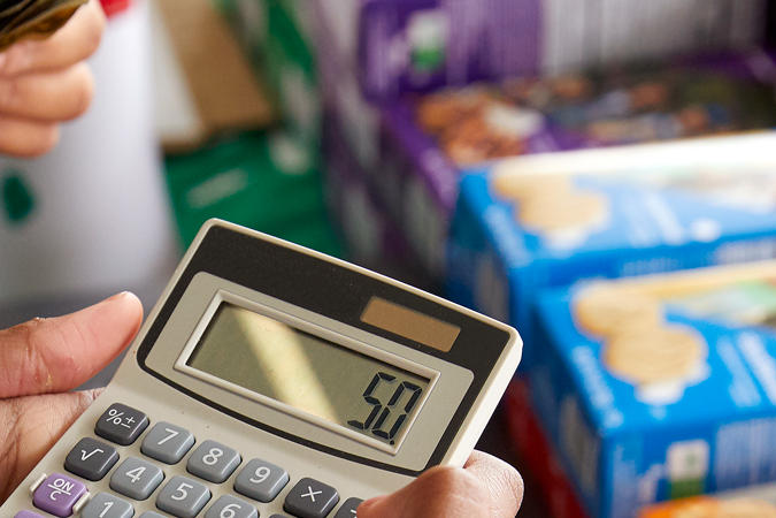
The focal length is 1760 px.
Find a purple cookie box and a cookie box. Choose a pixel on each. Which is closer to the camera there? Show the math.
Purple cookie box: at (437, 177), depth ≈ 63.0 cm
Cookie box: at (697, 206), depth ≈ 56.6 cm
Depths: 56.6 < 63.0
Answer: cookie box
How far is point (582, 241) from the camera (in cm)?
55.2
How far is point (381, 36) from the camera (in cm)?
66.2
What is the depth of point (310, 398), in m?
0.358
